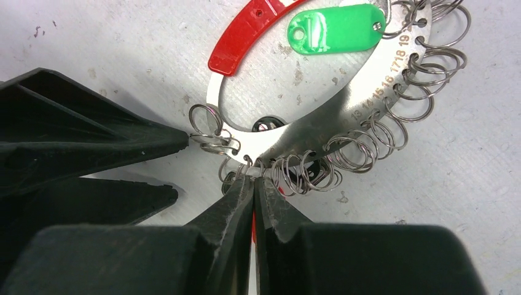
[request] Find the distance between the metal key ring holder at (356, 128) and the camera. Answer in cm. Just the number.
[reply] 15.0
